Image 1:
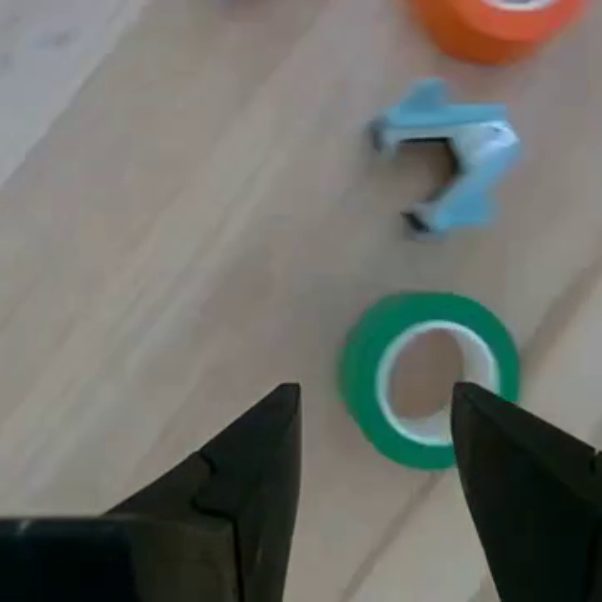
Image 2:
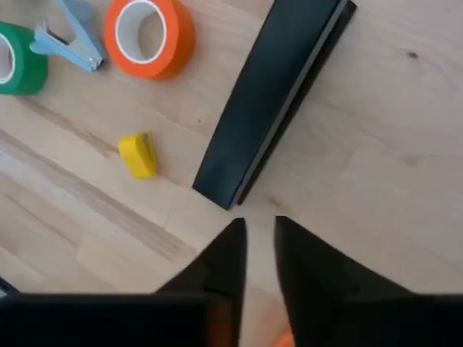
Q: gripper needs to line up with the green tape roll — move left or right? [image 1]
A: Right
